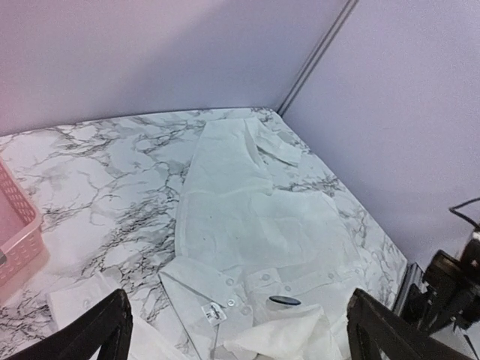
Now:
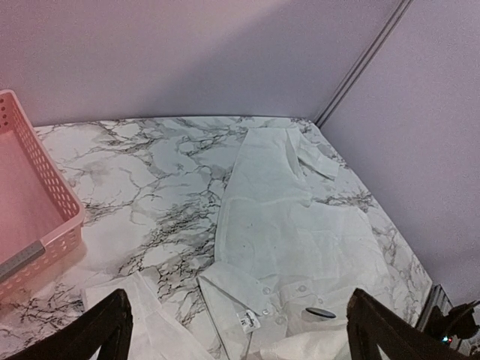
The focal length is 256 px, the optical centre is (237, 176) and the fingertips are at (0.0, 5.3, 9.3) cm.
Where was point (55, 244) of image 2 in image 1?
[17, 251]
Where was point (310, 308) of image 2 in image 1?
[273, 297]
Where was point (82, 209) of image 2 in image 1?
[39, 214]
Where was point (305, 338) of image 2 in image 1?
[269, 327]
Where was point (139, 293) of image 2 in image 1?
[101, 293]
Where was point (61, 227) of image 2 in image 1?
[20, 234]
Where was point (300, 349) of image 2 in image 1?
[265, 339]
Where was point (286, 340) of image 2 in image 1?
[250, 331]
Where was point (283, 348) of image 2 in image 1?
[248, 338]
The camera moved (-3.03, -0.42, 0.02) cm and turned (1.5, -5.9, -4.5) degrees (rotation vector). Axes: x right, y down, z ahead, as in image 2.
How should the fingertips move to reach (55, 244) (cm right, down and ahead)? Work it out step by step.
Same point in image 1: (17, 251)
Lens distortion: too large to triangulate
Estimated depth ≈ 23.5 cm
Right of the camera ≈ -20.8 cm
Down from the camera ≈ 7.7 cm
From the fingertips = (right, down, depth) − fingertips = (-20.8, 7.7, 23.5) − (0.0, 5.3, 9.3) = (-20.8, 2.4, 14.2) cm
Would closing now pinch that exact spot? no
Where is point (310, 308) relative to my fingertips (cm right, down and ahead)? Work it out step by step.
Same point in image 1: (273, 297)
Lens distortion: too large to triangulate
Estimated depth ≈ 30.4 cm
Right of the camera ≈ 9.7 cm
Down from the camera ≈ 17.7 cm
From the fingertips = (right, down, depth) − fingertips = (9.7, 17.7, 30.4) − (0.0, 5.3, 9.3) = (9.7, 12.4, 21.1) cm
Would closing now pinch that exact spot? no
